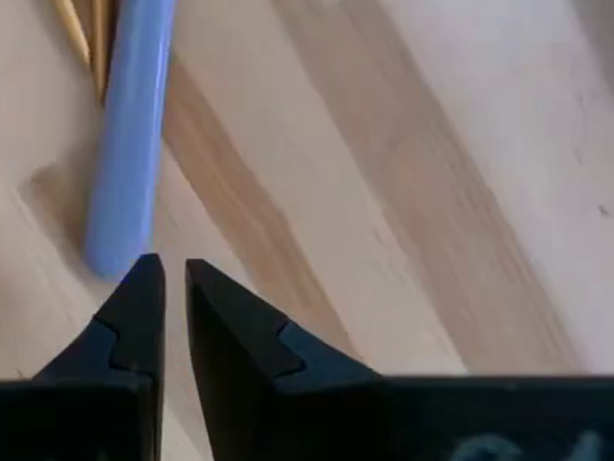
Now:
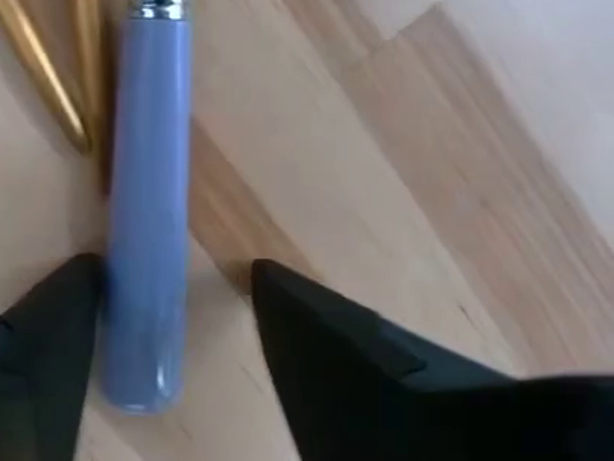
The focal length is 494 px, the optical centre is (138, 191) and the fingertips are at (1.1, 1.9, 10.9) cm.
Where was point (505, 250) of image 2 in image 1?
[409, 183]
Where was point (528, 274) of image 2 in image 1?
[427, 210]
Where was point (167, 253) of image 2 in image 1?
[143, 152]
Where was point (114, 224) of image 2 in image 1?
[106, 129]
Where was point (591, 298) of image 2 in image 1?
[475, 232]
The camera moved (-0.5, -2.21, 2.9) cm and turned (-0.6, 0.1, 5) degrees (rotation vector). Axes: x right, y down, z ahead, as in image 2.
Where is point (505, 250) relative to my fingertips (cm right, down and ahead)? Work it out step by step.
Same point in image 1: (409, 183)
Lens distortion: small
With the camera's turn undone = (409, 183) rotated by (0.6, -0.1, -5) degrees = (406, 154)
Parallax in x = 406 − 505 = -99 px
Pixels from centre = 406 − 138 = 268 px
Depth = (focal length × move right − pixels from centre × move ahead) / parallax = (494 × (-0.5) − 268 × 2.9) / (-99) = (-247 − 777.2) / (-99) = -1024.2 / (-99) = 10.3 cm
Right of the camera = (x − centre x) × depth / focal length = (505 − 138) × 10.3 / 494 = 7.7 cm
Down from the camera = (y − centre y) × depth / focal length = (250 − 191) × 10.3 / 494 = 1.2 cm
From the fingertips = (right, down, depth) − fingertips = (7.7, 1.2, 10.3) − (1.1, 1.9, 10.9) = (6.6, -0.7, -0.6) cm
Between the fingers? no
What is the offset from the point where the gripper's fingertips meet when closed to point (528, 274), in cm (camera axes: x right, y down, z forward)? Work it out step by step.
Same point in image 1: (427, 210)
Lens distortion: small
With the camera's turn undone = (427, 210) rotated by (0.6, -0.1, -5) degrees = (426, 180)
Parallax in x = 426 − 528 = -102 px
Pixels from centre = 426 − 138 = 288 px
Depth = (focal length × move right − pixels from centre × move ahead) / parallax = (494 × (-0.5) − 288 × 2.9) / (-102) = (-247 − 835.2) / (-102) = -1082.2 / (-102) = 10.6 cm
Right of the camera = (x − centre x) × depth / focal length = (528 − 138) × 10.6 / 494 = 8.4 cm
Down from the camera = (y − centre y) × depth / focal length = (274 − 191) × 10.6 / 494 = 1.8 cm
From the fingertips = (right, down, depth) − fingertips = (8.4, 1.8, 10.6) − (1.1, 1.9, 10.9) = (7.3, -0.1, -0.3) cm
Between the fingers? no
